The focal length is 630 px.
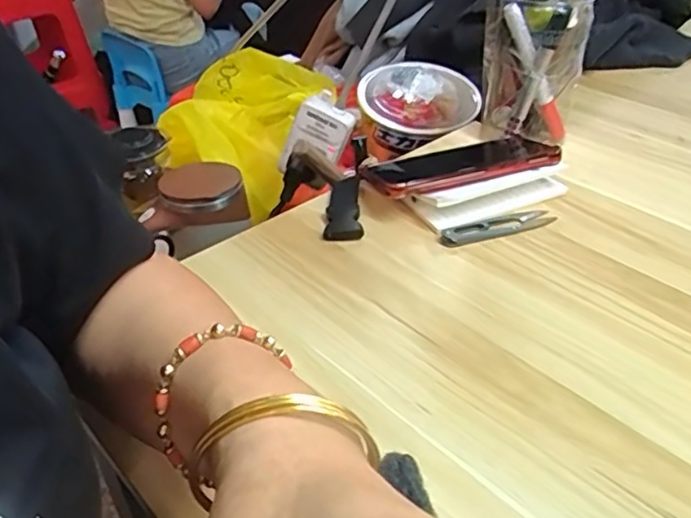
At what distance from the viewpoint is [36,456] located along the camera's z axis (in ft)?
0.62

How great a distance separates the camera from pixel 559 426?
0.36 m

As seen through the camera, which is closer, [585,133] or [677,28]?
[585,133]

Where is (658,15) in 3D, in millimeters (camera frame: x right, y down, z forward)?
(419, -326, 846)

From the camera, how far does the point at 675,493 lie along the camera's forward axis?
330mm

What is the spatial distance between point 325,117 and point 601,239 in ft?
1.00

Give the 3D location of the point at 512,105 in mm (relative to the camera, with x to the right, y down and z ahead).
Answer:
(172, -158, 651)

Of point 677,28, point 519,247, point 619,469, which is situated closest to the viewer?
point 619,469

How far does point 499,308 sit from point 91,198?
11.15 inches

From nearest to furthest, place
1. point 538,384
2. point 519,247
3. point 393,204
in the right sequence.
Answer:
point 538,384
point 519,247
point 393,204

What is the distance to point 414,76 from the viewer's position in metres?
0.80

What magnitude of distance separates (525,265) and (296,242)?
181 millimetres

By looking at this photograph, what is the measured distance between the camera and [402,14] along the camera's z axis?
988mm

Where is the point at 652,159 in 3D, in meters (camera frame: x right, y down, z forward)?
(0.297, -0.097, 0.613)

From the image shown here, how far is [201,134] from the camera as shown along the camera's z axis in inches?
33.09

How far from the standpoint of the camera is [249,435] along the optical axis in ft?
0.62

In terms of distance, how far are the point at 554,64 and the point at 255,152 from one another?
0.38 meters

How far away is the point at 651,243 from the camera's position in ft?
1.65

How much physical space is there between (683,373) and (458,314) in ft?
0.47

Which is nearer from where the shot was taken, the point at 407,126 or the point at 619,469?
the point at 619,469

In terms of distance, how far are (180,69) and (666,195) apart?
4.990ft

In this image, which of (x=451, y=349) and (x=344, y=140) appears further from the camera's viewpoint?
(x=344, y=140)

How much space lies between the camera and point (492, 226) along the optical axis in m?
0.52
